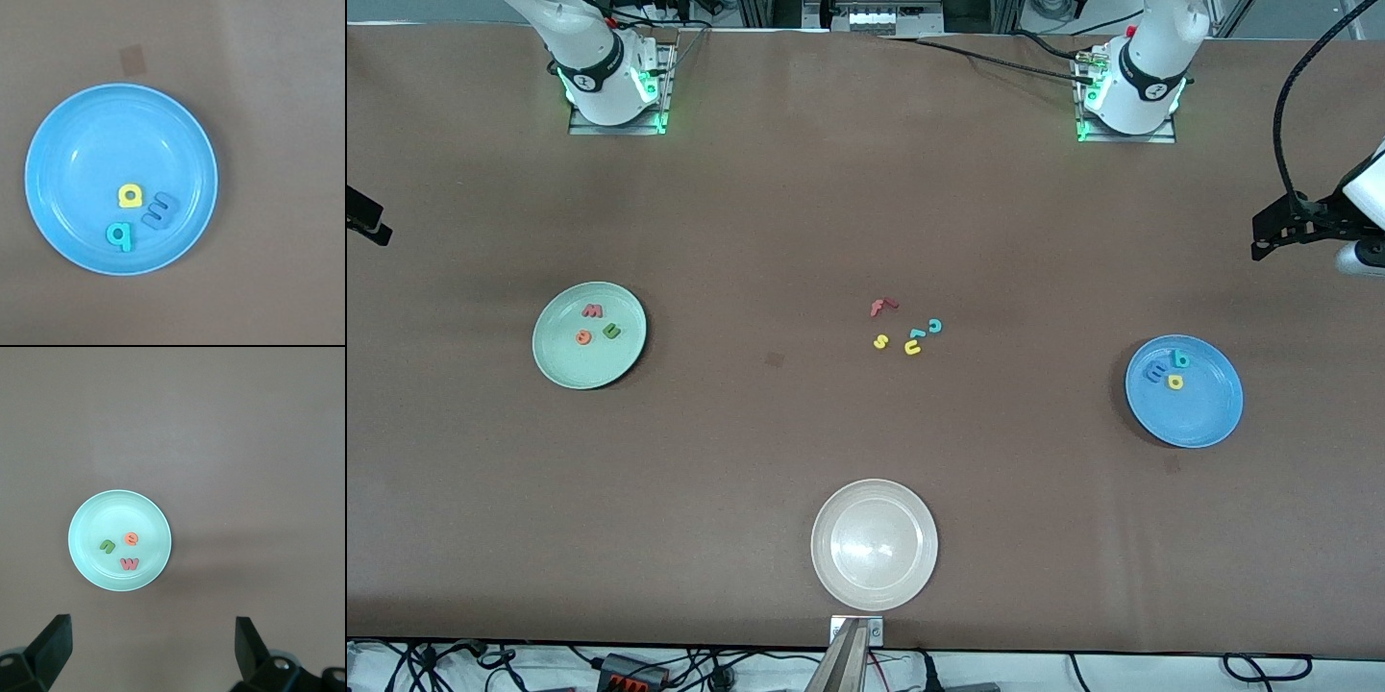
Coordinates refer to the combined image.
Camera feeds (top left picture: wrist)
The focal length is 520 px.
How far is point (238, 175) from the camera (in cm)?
55.6
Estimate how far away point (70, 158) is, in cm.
54.6
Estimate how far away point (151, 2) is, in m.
0.53
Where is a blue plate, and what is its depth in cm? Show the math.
Position in the image: (123, 178)
Edges: (24, 179), (218, 179)
Apparent span = 218 - 24 = 194 px
Actual span: about 19.9 cm
Distance = focal length * actual span / apparent span = 520 * 19.9 / 194 = 53.3 cm
